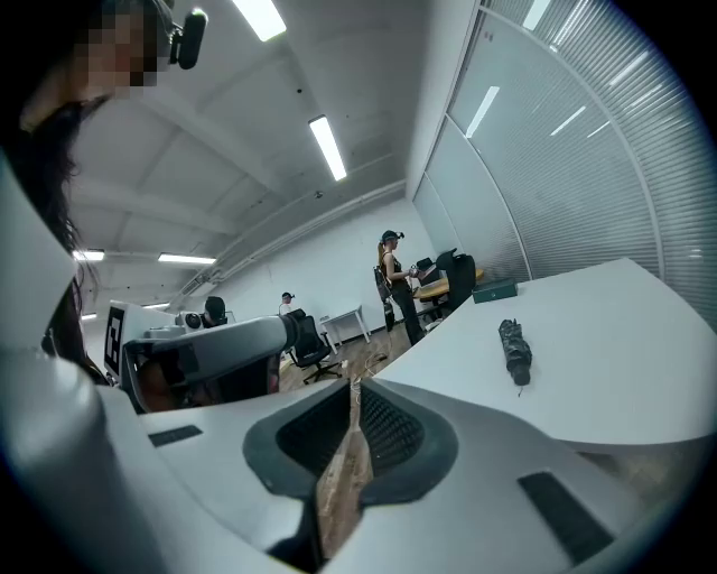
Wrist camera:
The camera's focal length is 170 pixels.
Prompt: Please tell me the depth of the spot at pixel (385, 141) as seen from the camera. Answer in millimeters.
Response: 2601 millimeters.

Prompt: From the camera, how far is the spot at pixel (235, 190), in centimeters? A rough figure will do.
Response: 240 centimeters.

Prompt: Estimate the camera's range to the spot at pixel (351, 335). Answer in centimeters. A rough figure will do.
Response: 358 centimeters.

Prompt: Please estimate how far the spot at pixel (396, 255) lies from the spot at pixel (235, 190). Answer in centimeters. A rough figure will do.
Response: 327 centimeters.

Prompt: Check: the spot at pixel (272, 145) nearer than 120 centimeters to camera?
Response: No.

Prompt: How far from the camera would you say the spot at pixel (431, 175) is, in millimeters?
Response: 1999 millimeters.

